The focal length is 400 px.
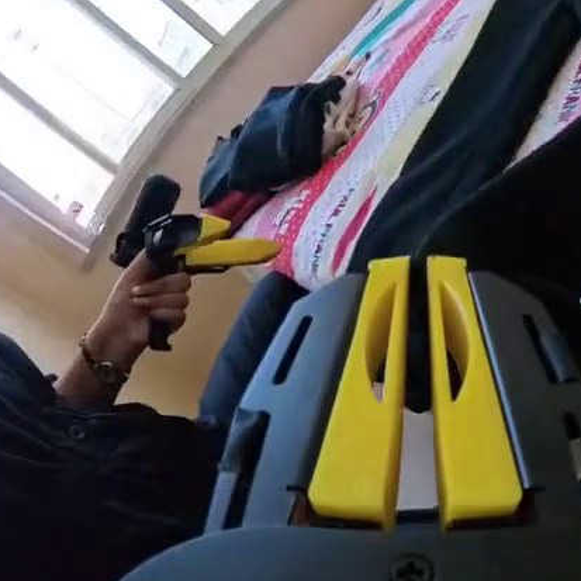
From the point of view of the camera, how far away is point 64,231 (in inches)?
65.77

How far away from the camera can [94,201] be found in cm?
177.2

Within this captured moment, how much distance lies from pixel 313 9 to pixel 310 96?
1.275 m

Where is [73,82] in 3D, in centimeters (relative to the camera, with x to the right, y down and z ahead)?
(-106.6, -91.5, 161.4)

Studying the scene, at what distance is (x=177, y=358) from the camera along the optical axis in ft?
6.304

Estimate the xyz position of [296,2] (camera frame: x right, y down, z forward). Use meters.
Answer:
(-0.057, -1.389, 1.663)

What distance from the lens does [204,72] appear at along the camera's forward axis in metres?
1.744

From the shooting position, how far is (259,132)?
0.886 meters

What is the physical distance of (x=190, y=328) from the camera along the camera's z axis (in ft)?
6.283

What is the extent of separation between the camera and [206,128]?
172.6cm

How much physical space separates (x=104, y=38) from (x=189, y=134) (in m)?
0.666

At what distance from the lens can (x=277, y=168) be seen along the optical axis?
0.841m

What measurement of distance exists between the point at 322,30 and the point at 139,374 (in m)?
1.824

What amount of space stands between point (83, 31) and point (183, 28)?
49.3 cm

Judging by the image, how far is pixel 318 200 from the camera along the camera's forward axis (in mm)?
719

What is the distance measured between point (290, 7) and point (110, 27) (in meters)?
0.870

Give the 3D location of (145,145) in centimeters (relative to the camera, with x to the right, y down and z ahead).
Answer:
(-68.1, -62.9, 172.0)
